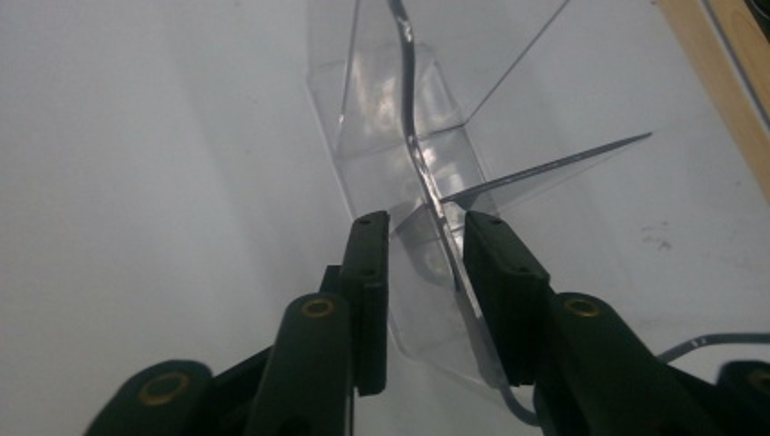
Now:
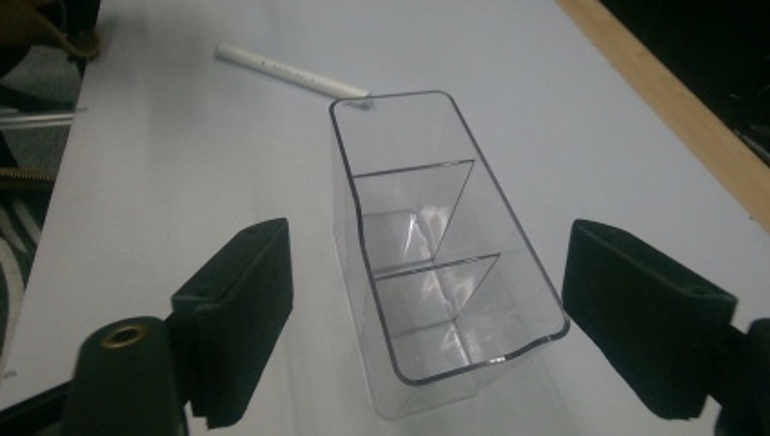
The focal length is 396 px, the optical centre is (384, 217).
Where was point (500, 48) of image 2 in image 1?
out of view
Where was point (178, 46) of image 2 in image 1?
out of view
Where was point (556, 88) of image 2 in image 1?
out of view
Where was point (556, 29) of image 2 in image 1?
out of view
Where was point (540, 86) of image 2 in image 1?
out of view
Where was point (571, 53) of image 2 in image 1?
out of view
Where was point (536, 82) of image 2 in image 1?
out of view
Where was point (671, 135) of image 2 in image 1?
out of view
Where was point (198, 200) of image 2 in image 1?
out of view
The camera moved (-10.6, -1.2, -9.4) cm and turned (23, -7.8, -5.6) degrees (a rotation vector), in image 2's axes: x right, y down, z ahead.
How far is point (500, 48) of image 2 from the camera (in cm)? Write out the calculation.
Same point in image 1: out of view, so can't triangulate
Depth by eye ≈ 42.1 cm
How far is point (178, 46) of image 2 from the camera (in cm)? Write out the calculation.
Same point in image 1: out of view, so can't triangulate
Depth by eye ≈ 35.6 cm
